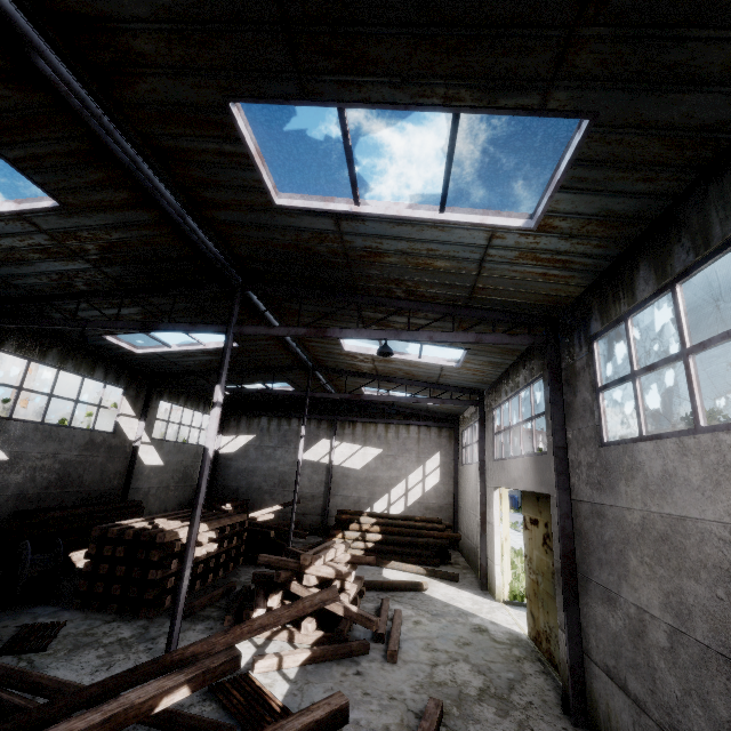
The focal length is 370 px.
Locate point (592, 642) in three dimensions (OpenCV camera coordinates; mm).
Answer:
(4015, 4905, 6473)

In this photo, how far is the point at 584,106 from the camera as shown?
13.1 feet

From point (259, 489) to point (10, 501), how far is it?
13.3 meters

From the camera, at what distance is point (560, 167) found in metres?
4.85

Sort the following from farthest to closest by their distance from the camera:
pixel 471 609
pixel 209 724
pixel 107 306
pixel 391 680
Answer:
pixel 471 609, pixel 107 306, pixel 391 680, pixel 209 724

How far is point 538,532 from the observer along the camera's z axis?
9.77 m

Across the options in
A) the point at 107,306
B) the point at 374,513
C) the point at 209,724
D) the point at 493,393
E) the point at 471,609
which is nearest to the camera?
the point at 209,724

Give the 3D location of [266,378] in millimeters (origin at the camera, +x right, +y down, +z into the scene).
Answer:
(-5301, 705, 19609)

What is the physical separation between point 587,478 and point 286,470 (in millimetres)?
20012

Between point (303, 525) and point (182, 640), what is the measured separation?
583 inches

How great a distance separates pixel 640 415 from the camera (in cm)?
553

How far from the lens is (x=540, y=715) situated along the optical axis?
6.77 m

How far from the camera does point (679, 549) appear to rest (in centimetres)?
456

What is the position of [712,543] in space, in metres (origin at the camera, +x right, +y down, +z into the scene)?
(3.88, 1.99, 4.09)

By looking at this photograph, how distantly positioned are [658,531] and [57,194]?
439 inches

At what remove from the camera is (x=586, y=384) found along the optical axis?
7.09 metres

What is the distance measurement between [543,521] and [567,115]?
9043 millimetres

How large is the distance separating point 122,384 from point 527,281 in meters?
16.9

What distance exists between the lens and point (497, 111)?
4168 millimetres

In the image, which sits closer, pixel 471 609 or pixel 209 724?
pixel 209 724

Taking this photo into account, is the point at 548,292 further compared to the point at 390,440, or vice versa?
the point at 390,440

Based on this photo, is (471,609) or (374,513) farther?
(374,513)

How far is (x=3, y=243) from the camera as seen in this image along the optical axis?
803cm
